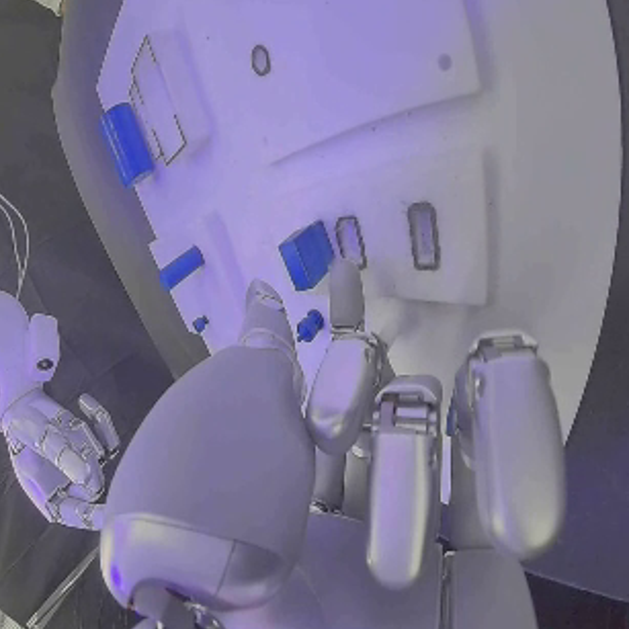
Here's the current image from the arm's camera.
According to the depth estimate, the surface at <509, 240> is 93 mm from the camera.
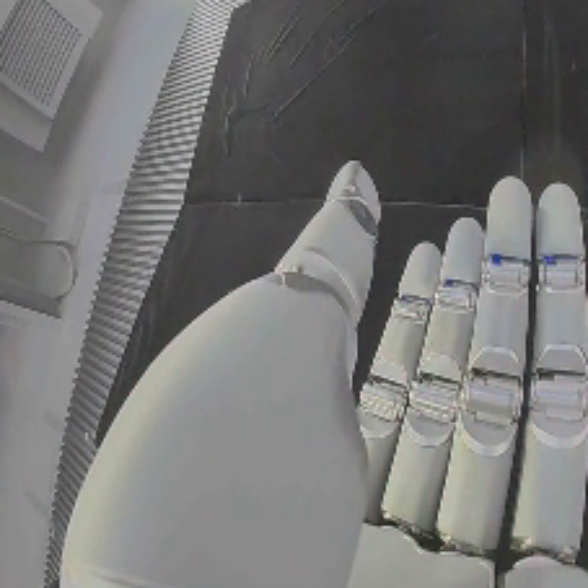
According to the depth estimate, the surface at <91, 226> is 1434 mm from the camera.
